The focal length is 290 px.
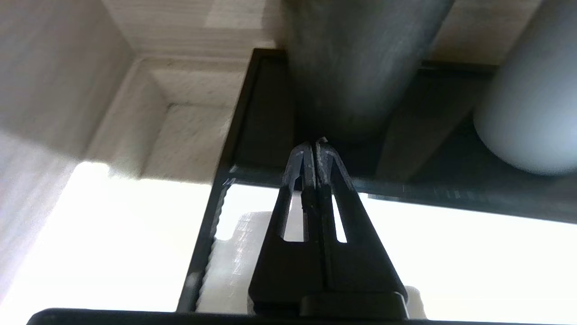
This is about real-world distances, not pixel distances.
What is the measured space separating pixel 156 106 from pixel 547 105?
273mm

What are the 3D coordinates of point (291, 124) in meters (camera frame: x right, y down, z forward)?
(0.002, -0.028, 0.197)

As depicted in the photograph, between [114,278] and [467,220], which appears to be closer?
[467,220]

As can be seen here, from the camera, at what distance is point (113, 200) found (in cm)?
21.7

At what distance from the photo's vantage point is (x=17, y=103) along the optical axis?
6.34 inches

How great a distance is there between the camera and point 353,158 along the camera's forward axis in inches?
7.00

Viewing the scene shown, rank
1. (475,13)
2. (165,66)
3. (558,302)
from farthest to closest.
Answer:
(165,66) > (475,13) > (558,302)

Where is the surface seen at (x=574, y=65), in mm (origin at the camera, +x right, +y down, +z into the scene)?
(118, -42, 120)

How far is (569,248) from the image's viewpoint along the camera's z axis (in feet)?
0.503

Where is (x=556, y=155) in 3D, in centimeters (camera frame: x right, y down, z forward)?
(14.4, -0.6, 15.6)

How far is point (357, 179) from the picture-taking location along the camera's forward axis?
0.172 meters

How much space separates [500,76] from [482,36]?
66mm

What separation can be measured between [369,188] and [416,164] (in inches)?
1.38

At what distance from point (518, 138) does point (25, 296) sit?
0.946 ft

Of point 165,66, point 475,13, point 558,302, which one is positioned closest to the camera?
point 558,302

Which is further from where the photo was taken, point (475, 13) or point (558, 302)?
point (475, 13)

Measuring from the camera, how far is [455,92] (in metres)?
0.199

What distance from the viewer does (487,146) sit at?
17.8 centimetres

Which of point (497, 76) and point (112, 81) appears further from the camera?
point (112, 81)

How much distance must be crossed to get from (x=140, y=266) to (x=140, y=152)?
91 mm

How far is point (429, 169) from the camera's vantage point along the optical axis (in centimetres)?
17.7

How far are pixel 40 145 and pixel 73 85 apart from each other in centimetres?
4.5

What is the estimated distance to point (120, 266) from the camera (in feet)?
0.704
